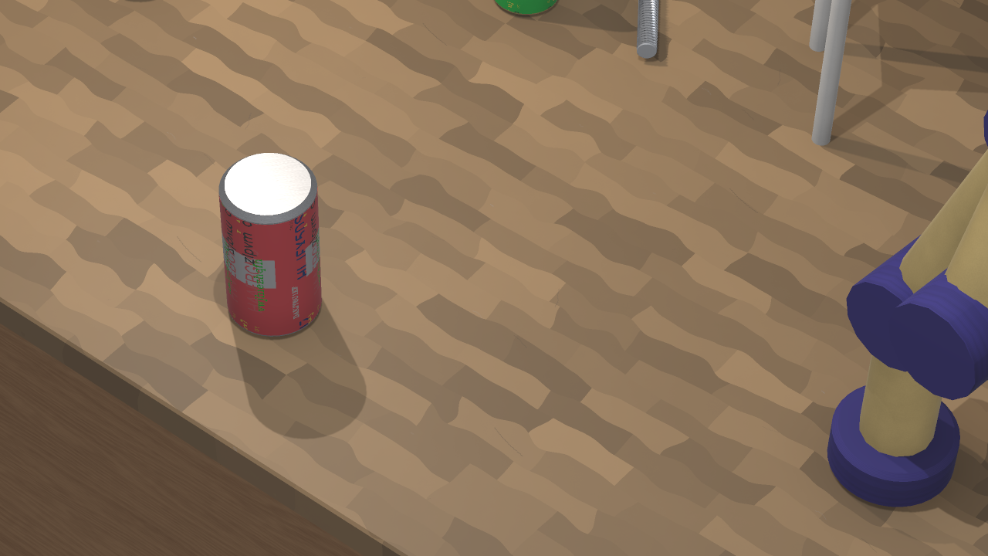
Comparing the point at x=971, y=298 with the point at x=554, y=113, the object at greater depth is the point at x=554, y=113.
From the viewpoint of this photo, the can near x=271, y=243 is 6.2 feet away.
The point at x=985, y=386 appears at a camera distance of 6.3 feet.
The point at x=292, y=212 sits 6.1 feet from the camera.
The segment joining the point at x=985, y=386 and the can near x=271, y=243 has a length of 1.6 feet.
